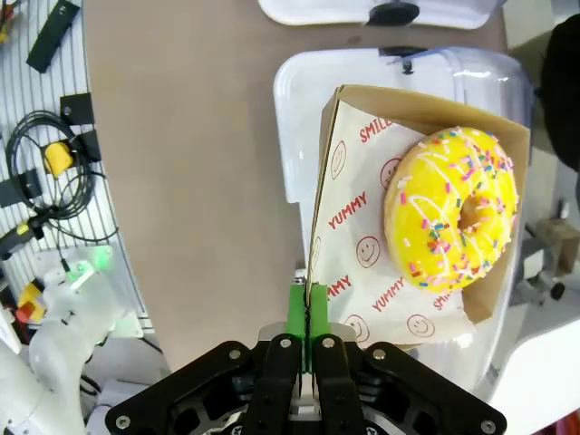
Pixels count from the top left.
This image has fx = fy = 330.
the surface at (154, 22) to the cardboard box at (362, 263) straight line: 394 mm.
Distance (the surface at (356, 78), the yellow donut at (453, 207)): 286 mm.
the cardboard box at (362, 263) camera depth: 160 mm.
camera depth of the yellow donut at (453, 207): 137 mm.
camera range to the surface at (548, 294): 1003 mm.
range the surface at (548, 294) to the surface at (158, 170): 1381 mm.
